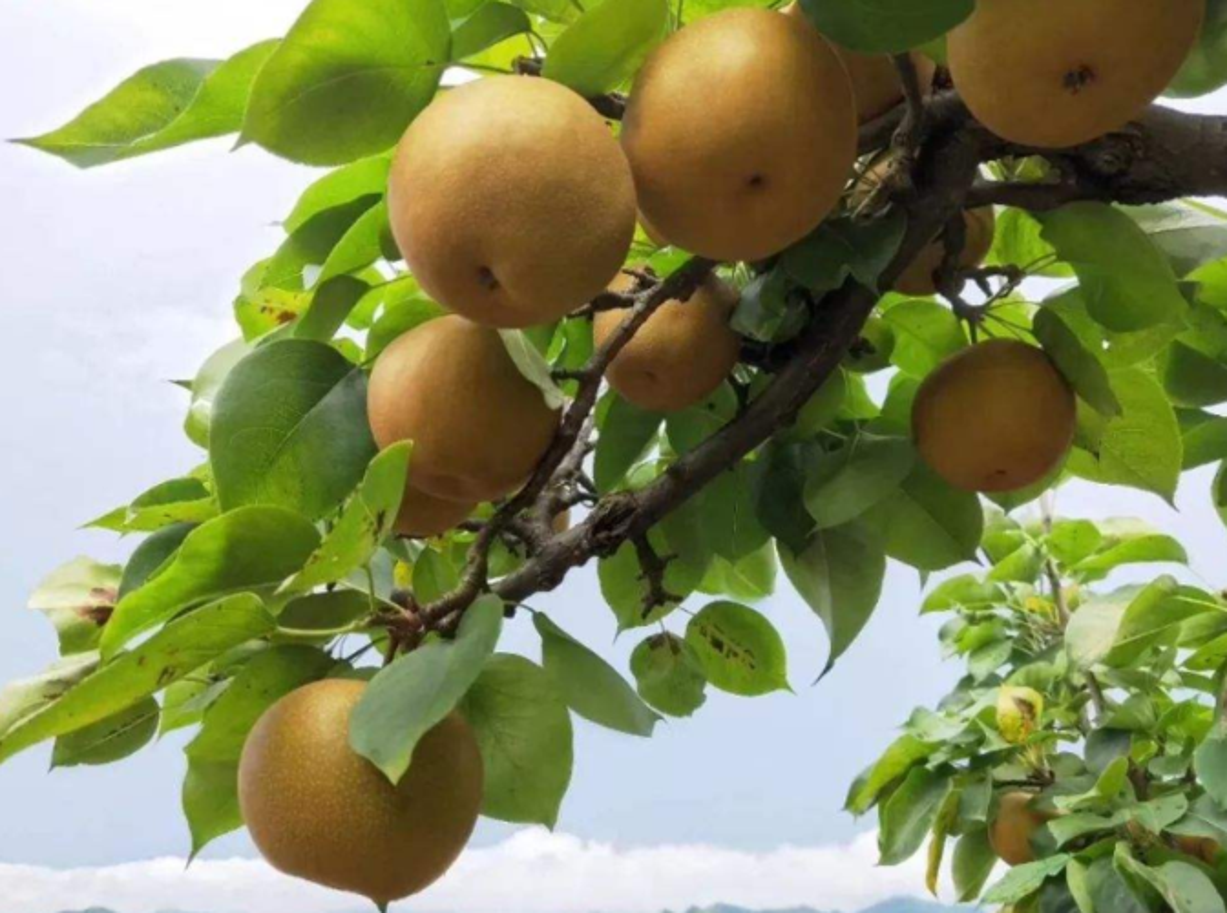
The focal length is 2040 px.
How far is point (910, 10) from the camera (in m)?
0.686
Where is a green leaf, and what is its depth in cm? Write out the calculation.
Pixel: (159, 110)
Edge pixels: (26, 145), (276, 46)
Span in pixels = sqrt((276 - 26)^2 + (145 - 46)^2) = 269 px
Real span: about 10.6 cm
Depth = focal length * real span / span in pixels = 2040 * 10.6 / 269 = 80.4 cm
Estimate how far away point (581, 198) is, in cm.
69.5
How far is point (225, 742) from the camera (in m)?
0.803
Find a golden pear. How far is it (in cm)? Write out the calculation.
Pixel: (740, 134)
Edge pixels: (703, 254), (776, 13)
Span in pixels = sqrt((776 - 703)^2 + (254 - 13)^2) = 252 px
Real span: about 8.7 cm
Depth = focal length * real span / span in pixels = 2040 * 8.7 / 252 = 70.4 cm
